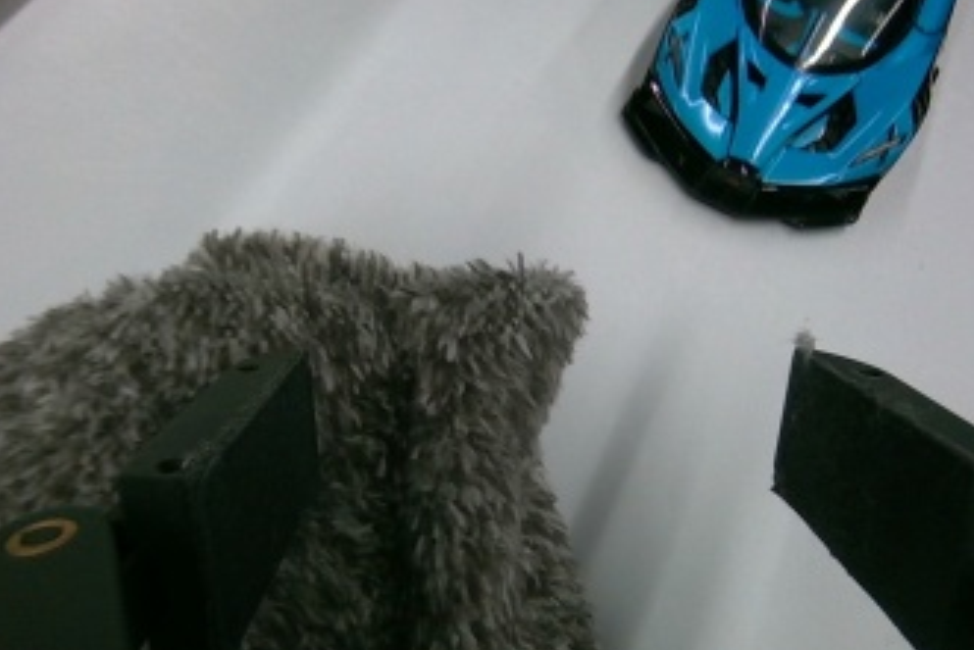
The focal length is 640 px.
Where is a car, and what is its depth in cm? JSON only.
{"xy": [775, 110], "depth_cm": 15.5}
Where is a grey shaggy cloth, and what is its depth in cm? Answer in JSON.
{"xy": [425, 601], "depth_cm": 9.5}
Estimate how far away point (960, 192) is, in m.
0.175
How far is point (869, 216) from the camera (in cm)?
17.1
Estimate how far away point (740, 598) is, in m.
0.134
